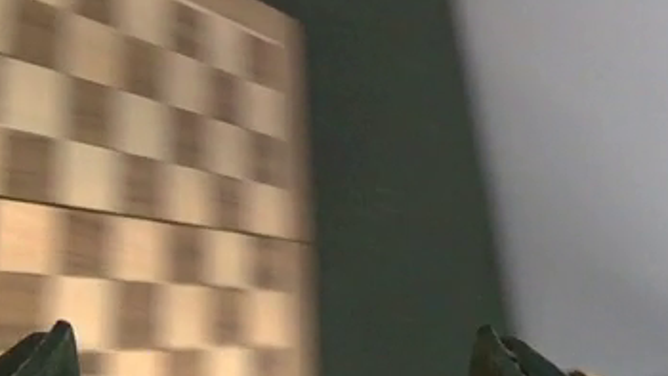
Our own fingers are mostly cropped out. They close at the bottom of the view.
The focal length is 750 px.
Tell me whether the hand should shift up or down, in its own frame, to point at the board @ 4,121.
down

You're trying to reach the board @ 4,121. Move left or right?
left

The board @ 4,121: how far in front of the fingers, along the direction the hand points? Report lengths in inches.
7.6 in

